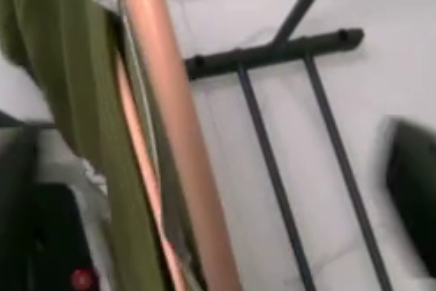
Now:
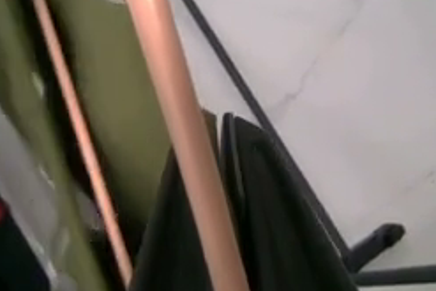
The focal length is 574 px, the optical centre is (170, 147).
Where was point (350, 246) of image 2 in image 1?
out of view
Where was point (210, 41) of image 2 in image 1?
[332, 140]
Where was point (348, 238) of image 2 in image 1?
out of view
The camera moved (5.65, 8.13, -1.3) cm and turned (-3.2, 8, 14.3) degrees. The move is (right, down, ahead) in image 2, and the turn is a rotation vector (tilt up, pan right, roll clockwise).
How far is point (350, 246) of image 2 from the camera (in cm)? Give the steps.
Same point in image 1: out of view, so can't triangulate
Depth by eye ≈ 111.3 cm
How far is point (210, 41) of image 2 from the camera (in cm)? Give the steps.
Same point in image 1: (332, 140)
Lens distortion: small
With the camera's turn undone = (332, 140) rotated by (3.2, -8, -14.3) degrees = (239, 80)
Shift in y = 80 − 41 = 39 px
Pixels from centre = 80 − 147 = -67 px
Depth = (focal length × move down − pixels from centre × move ahead) ÷ shift = (574 × 8.13 − (-67) × (-1.3)) ÷ 39 = (4666.62 − 87.1) ÷ 39 = 4579.52 ÷ 39 = 117.4 cm
